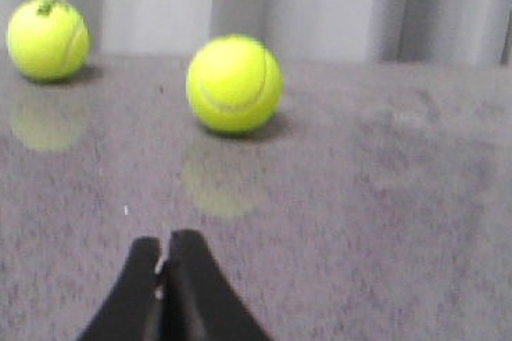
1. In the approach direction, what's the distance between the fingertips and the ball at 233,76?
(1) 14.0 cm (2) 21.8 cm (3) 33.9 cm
(3) 33.9 cm
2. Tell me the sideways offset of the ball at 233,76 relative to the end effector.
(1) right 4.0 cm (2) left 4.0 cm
(1) right 4.0 cm
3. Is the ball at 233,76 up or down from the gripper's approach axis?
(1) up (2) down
(2) down
